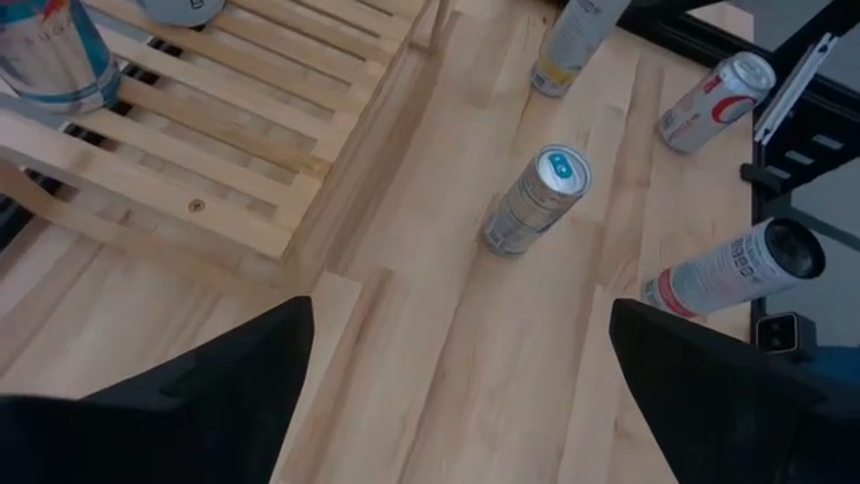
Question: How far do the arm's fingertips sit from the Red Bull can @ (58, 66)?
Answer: around 25.8 centimetres

